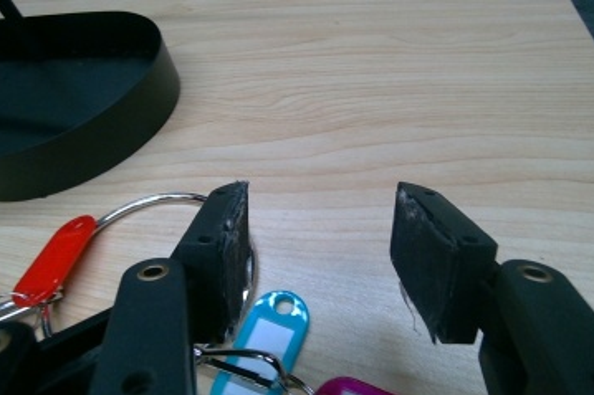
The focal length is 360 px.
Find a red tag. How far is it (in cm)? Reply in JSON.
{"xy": [43, 278], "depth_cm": 14.2}
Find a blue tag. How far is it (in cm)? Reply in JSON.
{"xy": [273, 328], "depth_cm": 12.5}
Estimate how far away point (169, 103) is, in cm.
21.9
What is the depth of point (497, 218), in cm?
14.3
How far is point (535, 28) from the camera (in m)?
0.226
